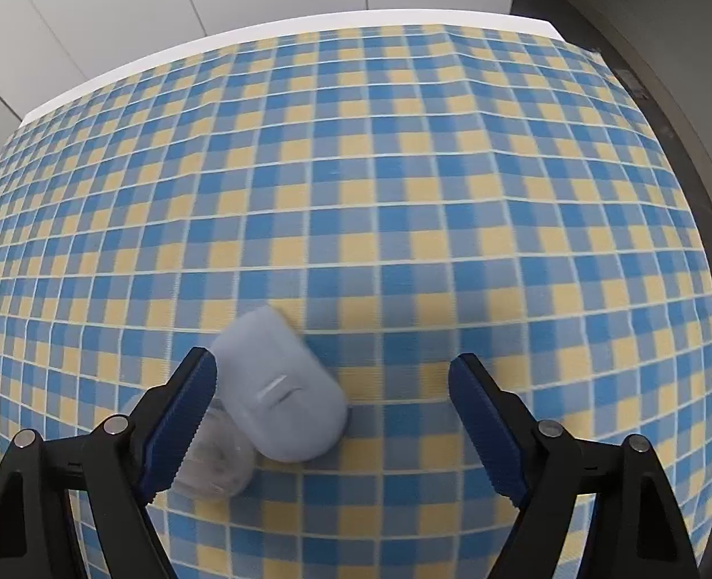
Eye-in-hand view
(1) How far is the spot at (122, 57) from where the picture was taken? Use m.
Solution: The camera is 0.710 metres from the spot at (122, 57).
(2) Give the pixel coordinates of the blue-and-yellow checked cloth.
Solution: (385, 187)
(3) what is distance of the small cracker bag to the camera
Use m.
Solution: I can't tell, because I don't see any small cracker bag.
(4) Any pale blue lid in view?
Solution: yep
